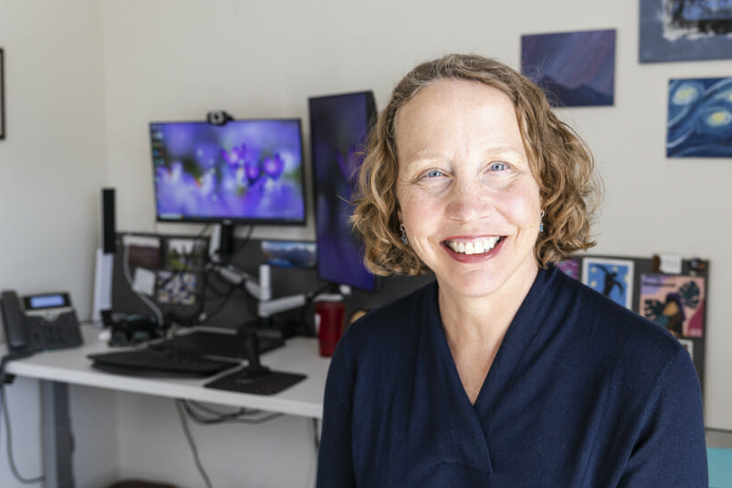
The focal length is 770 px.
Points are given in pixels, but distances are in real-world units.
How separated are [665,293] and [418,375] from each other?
1.28 meters

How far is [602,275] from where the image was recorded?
2.34 meters

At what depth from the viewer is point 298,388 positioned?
220 cm

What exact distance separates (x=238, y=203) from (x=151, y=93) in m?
0.68

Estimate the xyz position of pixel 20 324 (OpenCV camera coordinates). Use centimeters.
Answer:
(-118, 28, 267)

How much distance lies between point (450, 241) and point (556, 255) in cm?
21

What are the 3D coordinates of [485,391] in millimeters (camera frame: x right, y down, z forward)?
(184, 226, 1175)

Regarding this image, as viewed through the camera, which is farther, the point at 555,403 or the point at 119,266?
the point at 119,266

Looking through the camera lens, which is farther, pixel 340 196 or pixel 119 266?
pixel 119 266

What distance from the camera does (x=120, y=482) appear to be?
3154 millimetres

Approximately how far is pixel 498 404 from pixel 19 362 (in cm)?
192

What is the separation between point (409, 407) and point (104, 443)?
233 centimetres

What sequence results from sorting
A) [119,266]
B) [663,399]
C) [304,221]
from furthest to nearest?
[119,266] → [304,221] → [663,399]

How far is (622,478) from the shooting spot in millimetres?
1054

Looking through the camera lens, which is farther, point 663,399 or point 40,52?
point 40,52

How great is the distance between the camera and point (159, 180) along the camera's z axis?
116 inches

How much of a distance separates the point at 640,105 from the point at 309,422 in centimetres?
161

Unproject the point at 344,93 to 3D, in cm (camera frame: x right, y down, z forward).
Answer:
(-7, -49, 249)

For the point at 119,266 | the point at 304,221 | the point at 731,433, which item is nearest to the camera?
the point at 731,433

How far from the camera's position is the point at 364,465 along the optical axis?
126 cm

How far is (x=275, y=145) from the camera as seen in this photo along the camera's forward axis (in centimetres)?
269

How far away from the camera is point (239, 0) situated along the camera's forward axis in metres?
2.87

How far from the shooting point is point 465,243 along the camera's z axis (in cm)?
118
